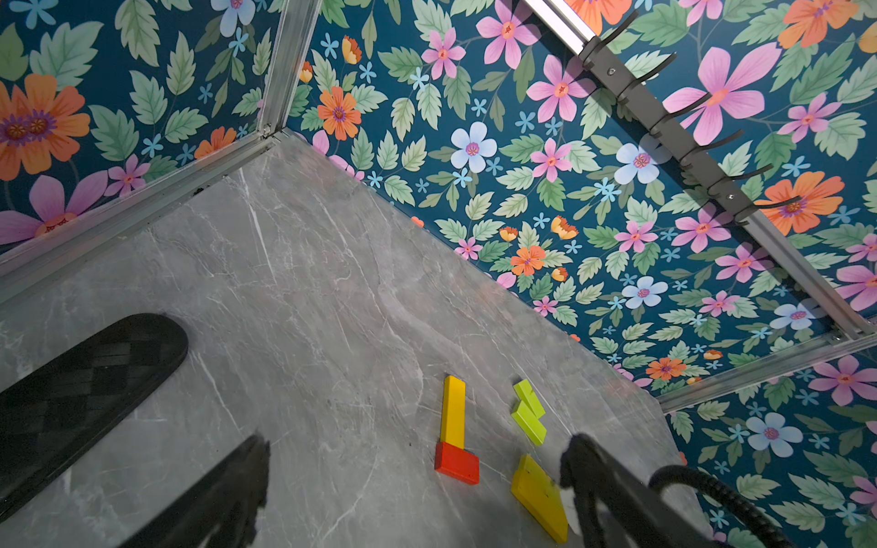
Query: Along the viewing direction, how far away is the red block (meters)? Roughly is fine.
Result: 0.38 m
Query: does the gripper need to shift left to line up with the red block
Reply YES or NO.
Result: NO
